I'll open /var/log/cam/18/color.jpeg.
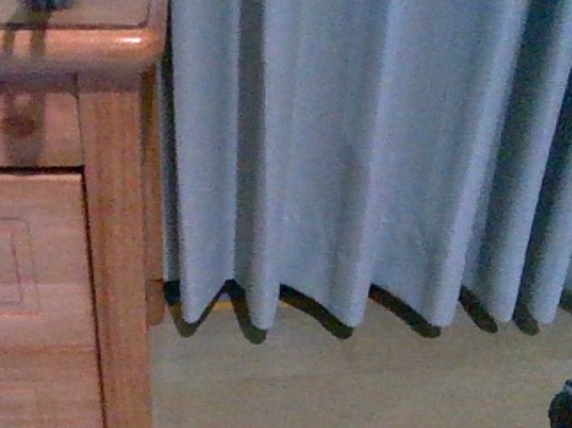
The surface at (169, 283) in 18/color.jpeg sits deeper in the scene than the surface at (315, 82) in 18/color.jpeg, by 20.9 centimetres.
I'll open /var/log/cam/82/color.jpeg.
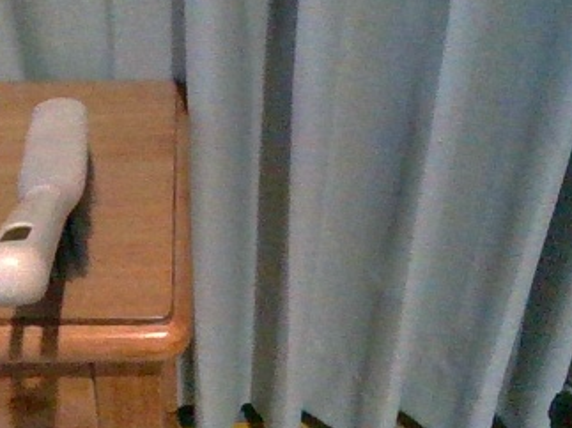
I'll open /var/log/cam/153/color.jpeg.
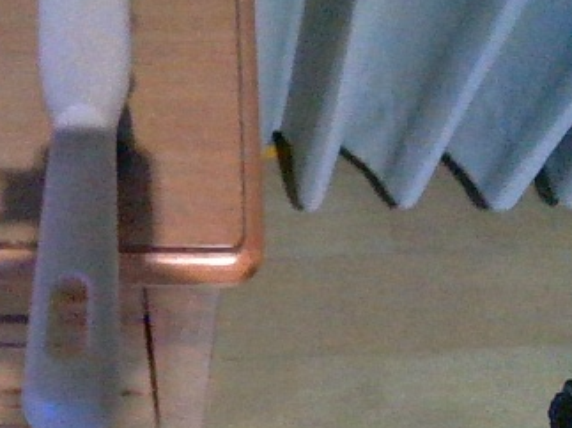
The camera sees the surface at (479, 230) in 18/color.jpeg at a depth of 94.2 centimetres.
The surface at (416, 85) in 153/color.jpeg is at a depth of 80.1 centimetres.
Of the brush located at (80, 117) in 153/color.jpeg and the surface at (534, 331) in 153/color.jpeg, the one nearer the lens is the brush located at (80, 117) in 153/color.jpeg.
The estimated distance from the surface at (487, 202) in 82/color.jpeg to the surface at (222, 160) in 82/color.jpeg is 29.7 centimetres.
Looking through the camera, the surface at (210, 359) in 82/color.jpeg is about 84.0 centimetres away.
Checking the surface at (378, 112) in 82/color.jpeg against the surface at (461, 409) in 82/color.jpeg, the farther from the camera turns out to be the surface at (461, 409) in 82/color.jpeg.
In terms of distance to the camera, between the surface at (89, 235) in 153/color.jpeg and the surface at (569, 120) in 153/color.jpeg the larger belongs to the surface at (569, 120) in 153/color.jpeg.
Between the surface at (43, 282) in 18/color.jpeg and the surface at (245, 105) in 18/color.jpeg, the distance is 39.1 centimetres.
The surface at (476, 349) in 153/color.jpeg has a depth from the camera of 87.4 centimetres.
